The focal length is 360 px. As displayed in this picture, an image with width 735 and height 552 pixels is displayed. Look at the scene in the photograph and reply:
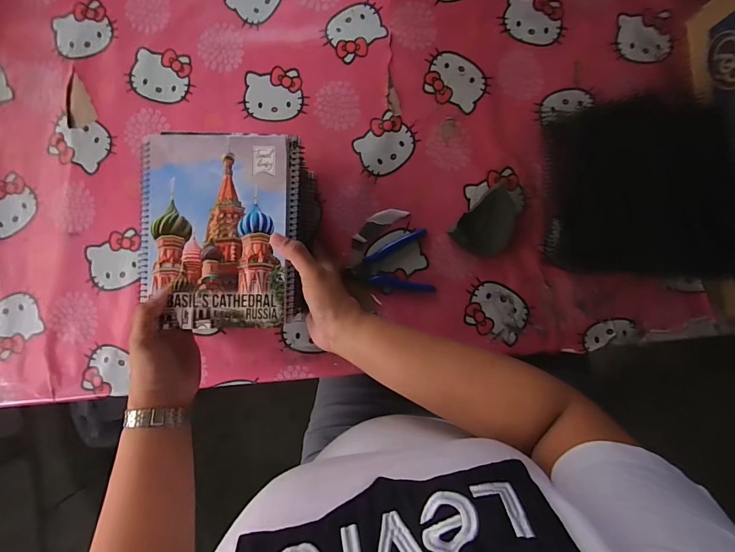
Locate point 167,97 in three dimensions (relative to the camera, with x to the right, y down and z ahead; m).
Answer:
(-0.270, -0.243, 0.497)

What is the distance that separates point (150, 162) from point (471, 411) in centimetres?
40.5

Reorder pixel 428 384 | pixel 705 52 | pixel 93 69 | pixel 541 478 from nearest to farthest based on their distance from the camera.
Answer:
pixel 541 478 < pixel 428 384 < pixel 705 52 < pixel 93 69

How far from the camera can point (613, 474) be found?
0.776 feet

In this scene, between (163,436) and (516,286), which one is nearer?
(163,436)

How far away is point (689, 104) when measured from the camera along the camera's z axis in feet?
1.437

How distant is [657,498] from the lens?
22.3cm

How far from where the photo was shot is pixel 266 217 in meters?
0.378

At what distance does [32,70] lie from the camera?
1.648ft

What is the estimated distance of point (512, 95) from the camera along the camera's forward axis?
0.479 meters

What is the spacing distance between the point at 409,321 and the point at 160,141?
0.352 metres

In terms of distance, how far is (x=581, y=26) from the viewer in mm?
469

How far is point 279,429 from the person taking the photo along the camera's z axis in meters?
1.135

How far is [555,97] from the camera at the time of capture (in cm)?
47.5

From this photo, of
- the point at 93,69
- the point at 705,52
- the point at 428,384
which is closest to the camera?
the point at 428,384

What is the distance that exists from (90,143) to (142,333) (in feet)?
1.030

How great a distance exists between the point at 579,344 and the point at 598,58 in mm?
386

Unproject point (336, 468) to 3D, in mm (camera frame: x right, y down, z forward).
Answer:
(-24, 153, 294)

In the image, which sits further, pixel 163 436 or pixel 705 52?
pixel 705 52

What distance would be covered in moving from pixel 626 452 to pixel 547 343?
232 mm

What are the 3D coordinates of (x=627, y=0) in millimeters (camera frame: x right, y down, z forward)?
(350, -371, 465)

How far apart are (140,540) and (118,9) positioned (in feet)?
2.074

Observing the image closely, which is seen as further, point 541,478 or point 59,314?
point 59,314
